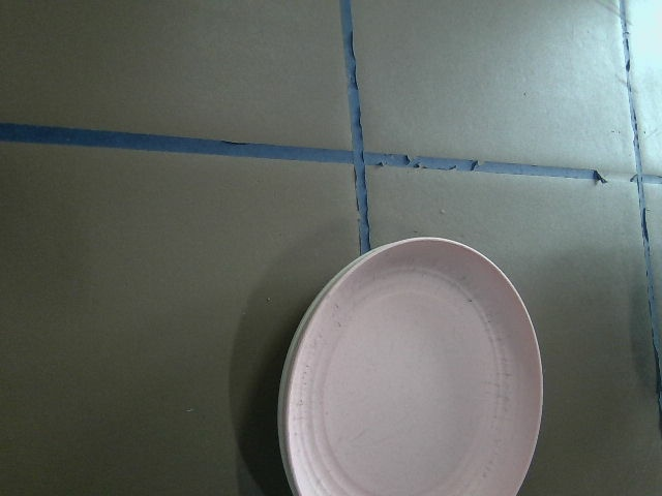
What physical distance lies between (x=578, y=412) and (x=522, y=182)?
23.6 centimetres

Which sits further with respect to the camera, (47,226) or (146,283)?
(146,283)

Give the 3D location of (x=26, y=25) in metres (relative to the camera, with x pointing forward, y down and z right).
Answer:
(0.267, -0.126, -0.171)

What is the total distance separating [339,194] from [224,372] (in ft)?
0.492

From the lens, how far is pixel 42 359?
26.0 cm

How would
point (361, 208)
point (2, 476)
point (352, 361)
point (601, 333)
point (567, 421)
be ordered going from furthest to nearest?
point (601, 333), point (567, 421), point (361, 208), point (352, 361), point (2, 476)

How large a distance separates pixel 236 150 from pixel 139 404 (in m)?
0.170

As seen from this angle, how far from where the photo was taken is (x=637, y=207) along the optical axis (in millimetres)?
557

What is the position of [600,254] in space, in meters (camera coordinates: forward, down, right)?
(0.514, 0.005, 0.289)

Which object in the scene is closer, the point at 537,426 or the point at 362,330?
the point at 362,330

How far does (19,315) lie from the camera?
256 mm

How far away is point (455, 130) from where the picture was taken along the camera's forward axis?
1.383ft

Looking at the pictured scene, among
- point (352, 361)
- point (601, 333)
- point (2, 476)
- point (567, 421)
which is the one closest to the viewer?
point (2, 476)

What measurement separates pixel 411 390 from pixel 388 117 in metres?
0.214

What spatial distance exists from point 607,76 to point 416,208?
33.2 cm

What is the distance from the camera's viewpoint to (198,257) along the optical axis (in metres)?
0.304

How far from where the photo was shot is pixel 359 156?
1.212 feet

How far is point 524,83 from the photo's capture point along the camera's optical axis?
472 millimetres

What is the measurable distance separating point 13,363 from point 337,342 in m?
0.188

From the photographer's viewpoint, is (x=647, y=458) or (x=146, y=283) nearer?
(x=146, y=283)

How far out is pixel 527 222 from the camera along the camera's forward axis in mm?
459

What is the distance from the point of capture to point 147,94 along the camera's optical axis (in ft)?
0.972

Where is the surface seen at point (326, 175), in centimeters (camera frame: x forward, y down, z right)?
(35.4, -5.5, -0.3)
